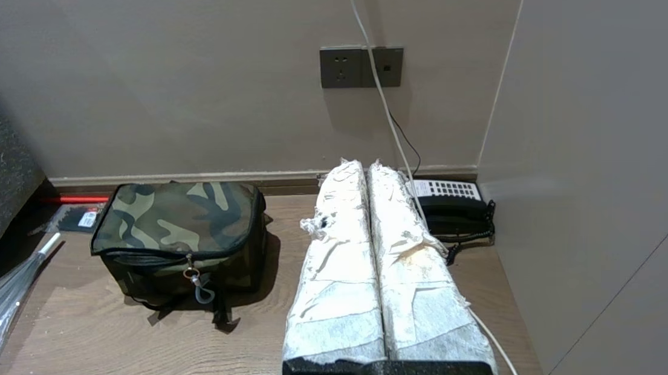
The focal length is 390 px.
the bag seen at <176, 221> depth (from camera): 30.7in
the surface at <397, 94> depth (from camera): 35.1in
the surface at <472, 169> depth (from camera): 40.7in
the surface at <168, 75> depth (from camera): 33.5in
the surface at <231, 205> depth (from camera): 32.0in
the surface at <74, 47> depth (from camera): 31.8in
